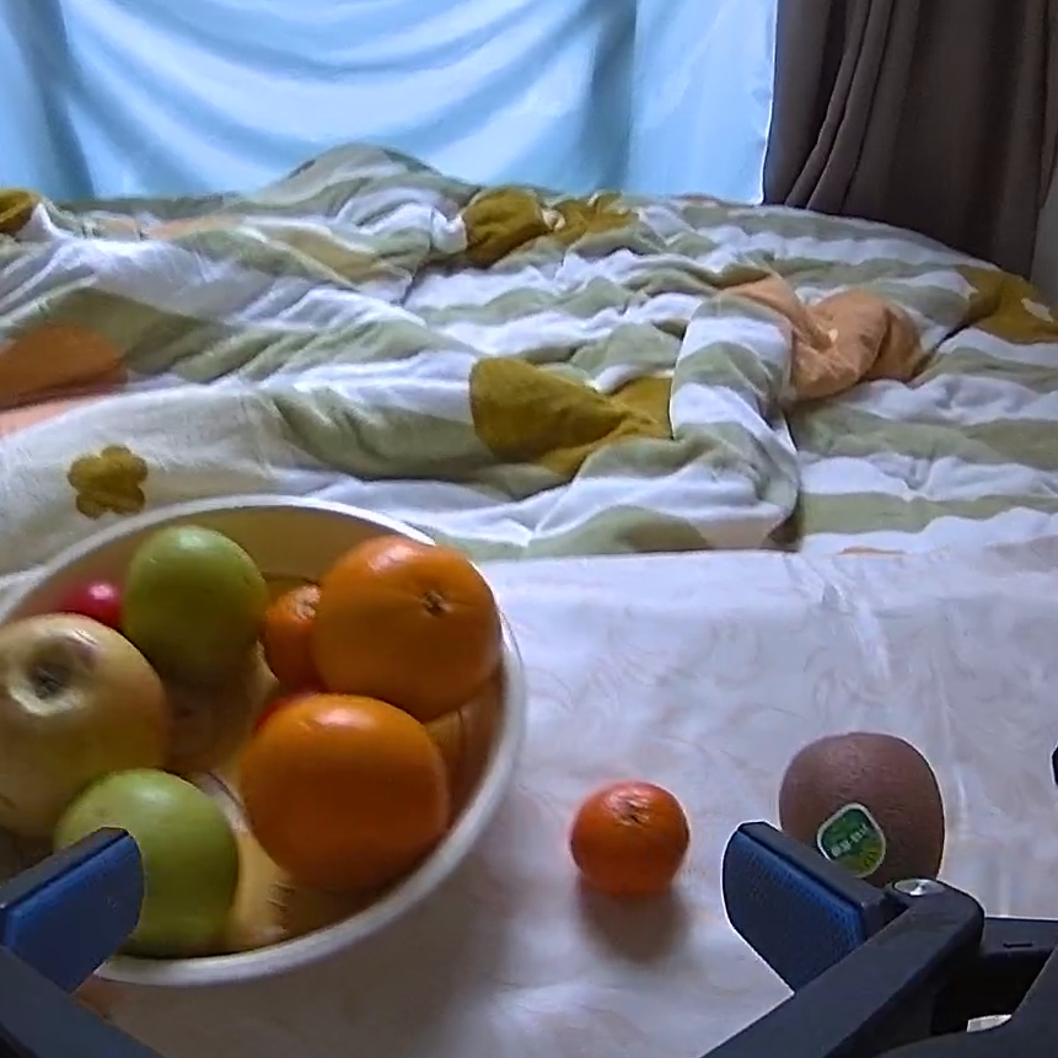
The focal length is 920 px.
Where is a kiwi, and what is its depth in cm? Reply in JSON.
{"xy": [862, 796], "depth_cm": 23.8}
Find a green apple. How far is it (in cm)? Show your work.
Position in the image: (192, 591)
Edges: (123, 582), (258, 627)
Size in the image = sqrt((258 - 123)^2 + (627 - 582)^2) = 142 px
Actual size ≈ 4.8 cm
Depth = focal length * actual size / size in the image = 920 * 4.8 / 142 = 31.1 cm
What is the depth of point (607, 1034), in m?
0.231
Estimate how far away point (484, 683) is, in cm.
27.3
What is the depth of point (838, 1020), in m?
0.070
